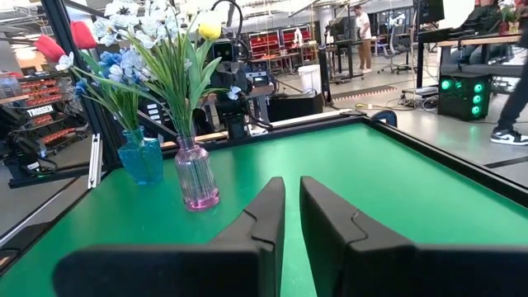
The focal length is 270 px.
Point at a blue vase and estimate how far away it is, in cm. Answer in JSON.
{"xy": [141, 161], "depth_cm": 57.2}
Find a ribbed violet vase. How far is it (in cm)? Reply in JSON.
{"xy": [196, 178], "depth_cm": 45.6}
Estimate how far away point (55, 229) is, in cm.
48.1
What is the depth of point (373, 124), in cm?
71.6
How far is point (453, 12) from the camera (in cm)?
332.5
